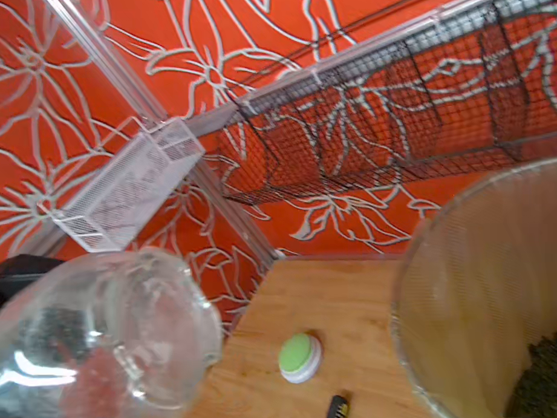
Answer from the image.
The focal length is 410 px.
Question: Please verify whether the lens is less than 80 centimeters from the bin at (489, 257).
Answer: yes

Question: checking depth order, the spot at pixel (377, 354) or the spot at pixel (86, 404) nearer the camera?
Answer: the spot at pixel (86, 404)

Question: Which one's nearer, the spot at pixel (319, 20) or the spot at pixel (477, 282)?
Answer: the spot at pixel (477, 282)

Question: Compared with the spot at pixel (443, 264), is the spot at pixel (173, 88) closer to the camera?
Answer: no

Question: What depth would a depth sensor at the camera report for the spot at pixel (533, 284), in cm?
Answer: ~43.5 centimeters

